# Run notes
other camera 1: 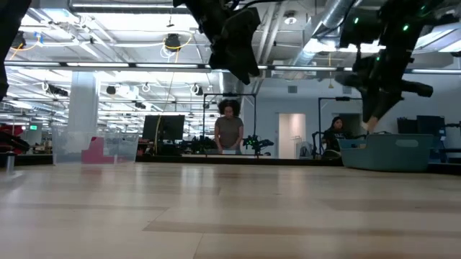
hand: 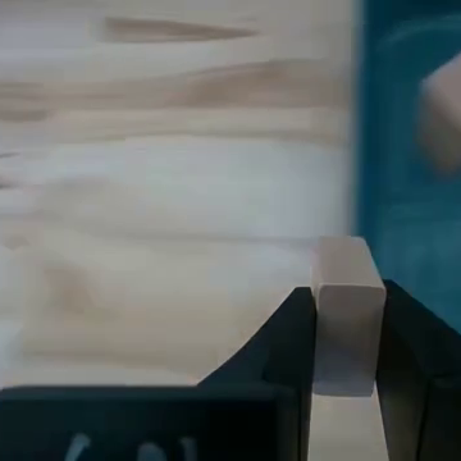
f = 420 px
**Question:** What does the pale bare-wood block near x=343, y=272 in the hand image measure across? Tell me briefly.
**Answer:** The width of the pale bare-wood block near x=343, y=272 in the hand image is 0.014 meters.

